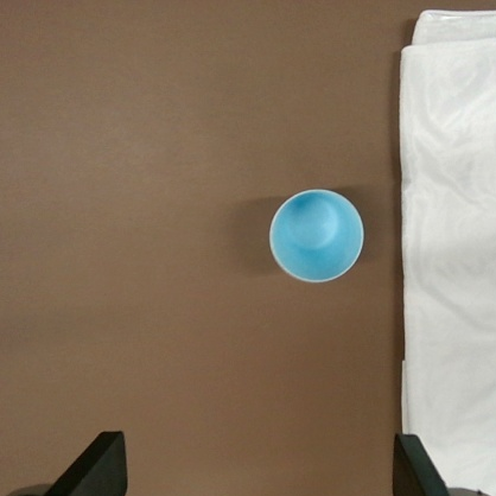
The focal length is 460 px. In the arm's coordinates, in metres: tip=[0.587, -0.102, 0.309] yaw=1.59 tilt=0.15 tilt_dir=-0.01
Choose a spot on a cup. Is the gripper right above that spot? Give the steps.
Cup: at (315, 236)
Spot straight below the gripper: (279, 279)
Error right in the image ≈ 0.037 m
Error up in the image ≈ 0.043 m
Image right, in the arm's axes = (cos(yaw), sin(yaw)) = (cos(1.59), sin(1.59)) = (-0.019, 1.000)
Image up, in the arm's axes = (-sin(yaw), cos(yaw)) = (-1.000, -0.019)
Move = error right · image right + error up · image up = 0.037 · (-0.019, 1.000) + 0.043 · (-1.000, -0.019) = (-0.044, 0.036) m
Goal = tip + move = (0.587, -0.102) + (-0.044, 0.036) = (0.543, -0.066) m
Length of the move = √((-0.044)² + 0.036²) = 0.057 m
Lined up (within 0.02 m)? 0.057 ≥ 0.02, so no
